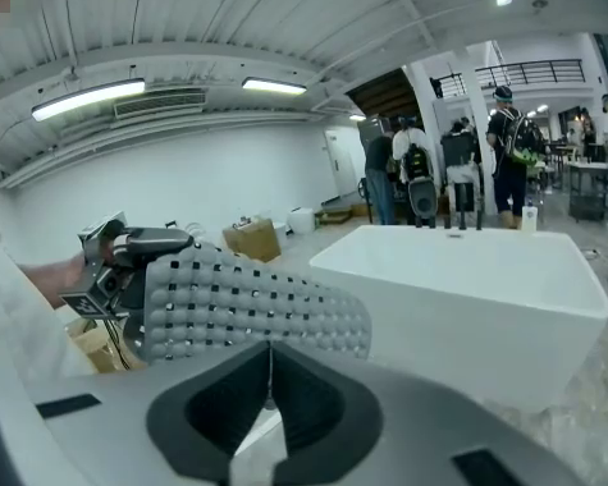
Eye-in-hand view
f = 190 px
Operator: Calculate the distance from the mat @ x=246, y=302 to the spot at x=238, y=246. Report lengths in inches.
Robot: 112.3 inches
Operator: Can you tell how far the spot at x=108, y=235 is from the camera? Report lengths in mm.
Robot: 181 millimeters
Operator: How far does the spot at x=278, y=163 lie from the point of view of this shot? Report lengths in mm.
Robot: 4039 millimeters
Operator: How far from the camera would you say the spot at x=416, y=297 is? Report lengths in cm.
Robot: 76.5 centimeters
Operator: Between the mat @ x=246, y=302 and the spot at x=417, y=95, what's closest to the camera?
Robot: the mat @ x=246, y=302
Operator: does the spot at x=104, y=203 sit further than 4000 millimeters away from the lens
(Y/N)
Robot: N
